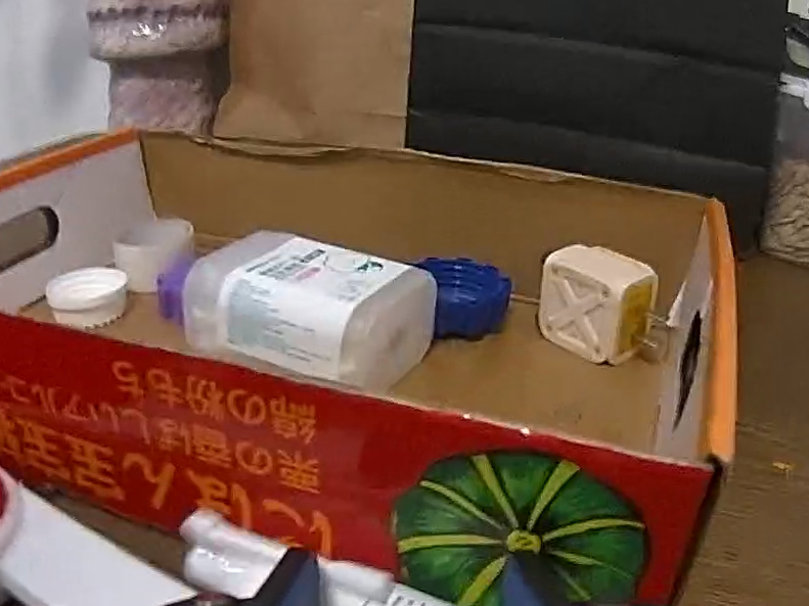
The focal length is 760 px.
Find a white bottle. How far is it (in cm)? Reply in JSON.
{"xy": [287, 300], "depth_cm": 27.6}
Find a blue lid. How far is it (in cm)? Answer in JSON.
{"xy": [475, 295], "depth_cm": 33.7}
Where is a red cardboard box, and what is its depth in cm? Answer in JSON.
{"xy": [509, 444], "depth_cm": 15.6}
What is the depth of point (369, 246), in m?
0.399
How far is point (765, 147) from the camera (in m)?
0.432
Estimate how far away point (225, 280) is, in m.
0.286
